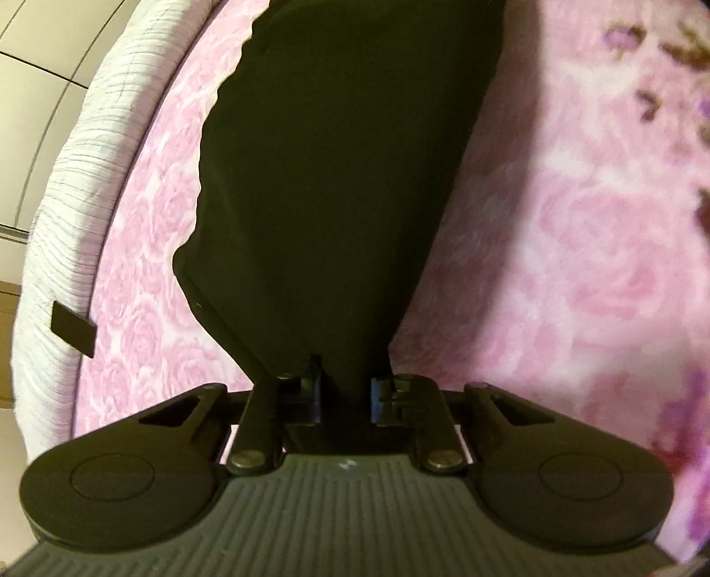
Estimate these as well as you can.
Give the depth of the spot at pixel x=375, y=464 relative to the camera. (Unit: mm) The spot at pixel x=375, y=464 sits about 61 millimeters away.
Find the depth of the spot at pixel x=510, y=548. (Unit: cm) I'd estimate 3.7 centimeters.
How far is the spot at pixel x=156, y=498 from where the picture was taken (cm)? Its depth is about 4.4 centimeters.
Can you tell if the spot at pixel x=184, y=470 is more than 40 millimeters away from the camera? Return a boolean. True
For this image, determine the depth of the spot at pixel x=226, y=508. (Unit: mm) Looks like 46 millimeters.
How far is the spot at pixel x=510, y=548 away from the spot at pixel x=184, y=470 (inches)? Approximately 2.3 inches.
